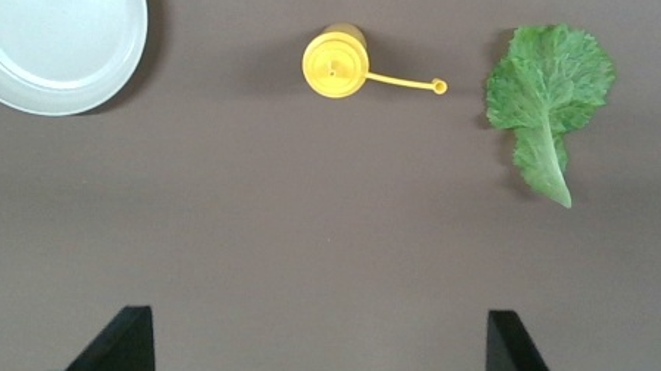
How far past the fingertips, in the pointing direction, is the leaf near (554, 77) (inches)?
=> Around 14.7 in forward.
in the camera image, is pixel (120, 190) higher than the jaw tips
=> Yes.
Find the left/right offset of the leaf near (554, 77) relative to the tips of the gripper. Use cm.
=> Looks like 19.2 cm to the right.
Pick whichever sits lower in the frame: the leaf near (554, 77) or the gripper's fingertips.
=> The gripper's fingertips are lower in the frame.
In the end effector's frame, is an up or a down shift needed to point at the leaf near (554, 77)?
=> It's up in the gripper's frame.
